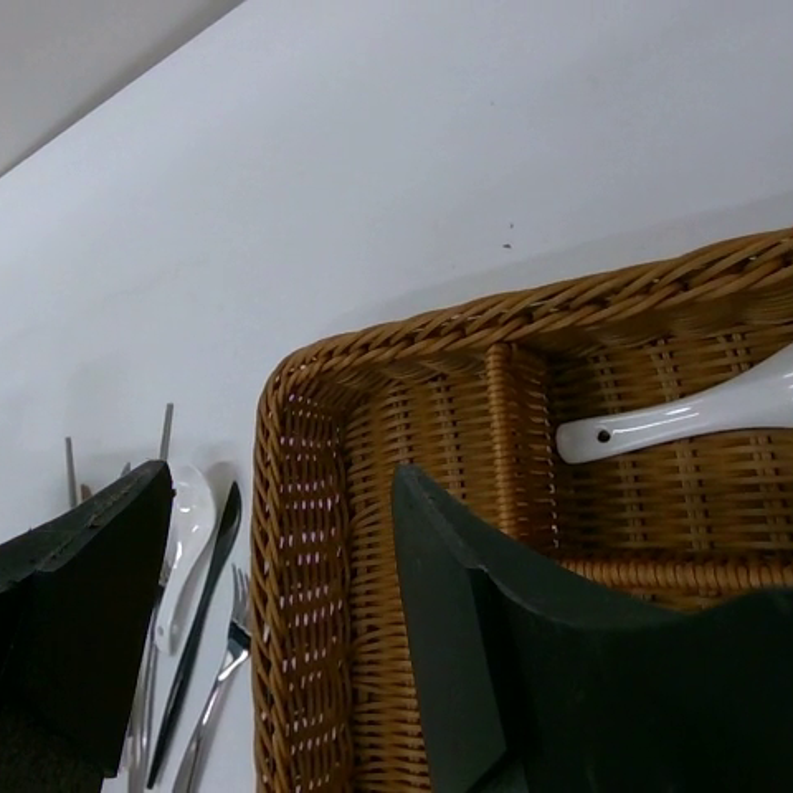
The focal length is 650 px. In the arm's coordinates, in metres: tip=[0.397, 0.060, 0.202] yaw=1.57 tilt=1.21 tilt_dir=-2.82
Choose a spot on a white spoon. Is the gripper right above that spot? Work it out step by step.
White spoon: at (195, 503)
Going straight down, the gripper lands at: (515, 499)
Error right in the image ≈ -0.234 m
Error up in the image ≈ 0.008 m
Image right, in the arm's axes = (cos(yaw), sin(yaw)) = (cos(1.57), sin(1.57)) = (0.001, 1.000)
Image up, in the arm's axes = (-sin(yaw), cos(yaw)) = (-1.000, 0.001)
Move = error right * image right + error up * image up = -0.234 * (0.001, 1.000) + 0.008 * (-1.000, 0.001) = (-0.008, -0.234) m
Target = tip + move = (0.397, 0.060) + (-0.008, -0.234) = (0.389, -0.174) m
Distance to move = sqrt((-0.008)^2 + (-0.234)^2) = 0.234 m
Lined up (within 0.02 m)? 0.234 >= 0.02, so no
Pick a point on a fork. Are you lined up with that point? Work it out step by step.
Fork: at (235, 636)
Going straight down, the gripper lands at: (515, 499)
Error right in the image ≈ -0.203 m
Error up in the image ≈ -0.074 m
Image right, in the arm's axes = (cos(yaw), sin(yaw)) = (cos(1.57), sin(1.57)) = (0.001, 1.000)
Image up, in the arm's axes = (-sin(yaw), cos(yaw)) = (-1.000, 0.001)
Move = error right * image right + error up * image up = -0.203 * (0.001, 1.000) + (-0.074) * (-1.000, 0.001) = (0.074, -0.203) m
Target = tip + move = (0.397, 0.060) + (0.074, -0.203) = (0.471, -0.143) m
Distance to move = sqrt(0.074^2 + (-0.203)^2) = 0.216 m
Lined up (within 0.02 m)? 0.216 >= 0.02, so no
